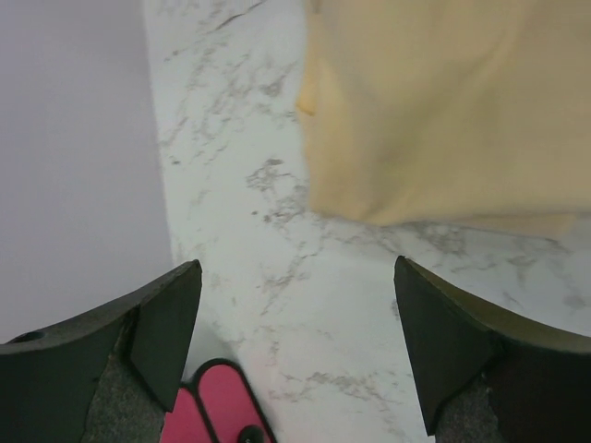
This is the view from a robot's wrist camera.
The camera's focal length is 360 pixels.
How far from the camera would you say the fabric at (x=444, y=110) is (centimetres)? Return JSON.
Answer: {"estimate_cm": 17}
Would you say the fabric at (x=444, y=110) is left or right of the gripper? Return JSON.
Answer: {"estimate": "right"}
